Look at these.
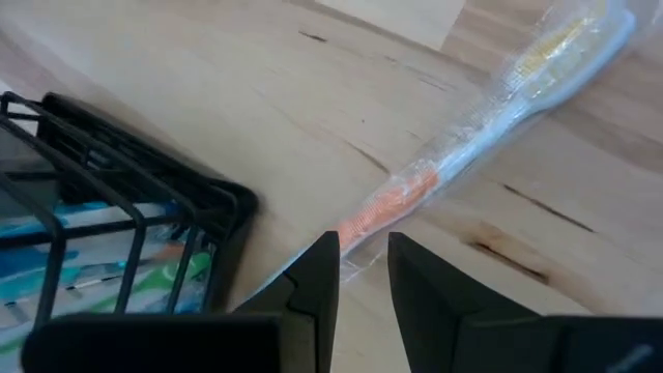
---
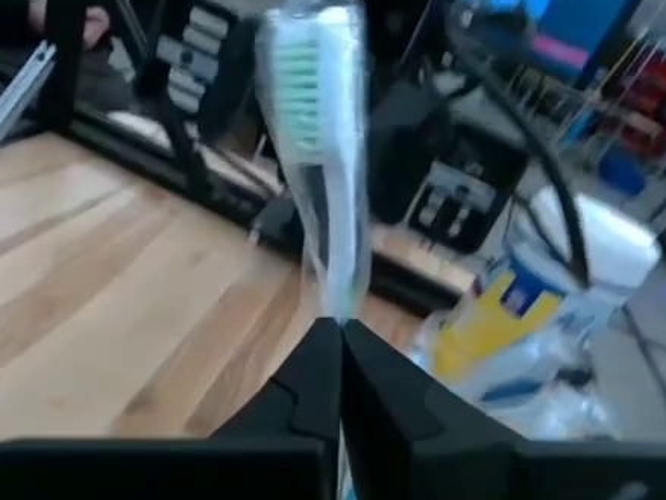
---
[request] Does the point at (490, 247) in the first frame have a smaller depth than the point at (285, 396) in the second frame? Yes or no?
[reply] no
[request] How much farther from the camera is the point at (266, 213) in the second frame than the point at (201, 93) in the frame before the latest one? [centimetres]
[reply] 43.8 cm
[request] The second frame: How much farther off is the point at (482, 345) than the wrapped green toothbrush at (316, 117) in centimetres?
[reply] about 33.9 cm
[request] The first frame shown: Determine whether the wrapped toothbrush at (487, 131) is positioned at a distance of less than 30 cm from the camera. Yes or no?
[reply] yes
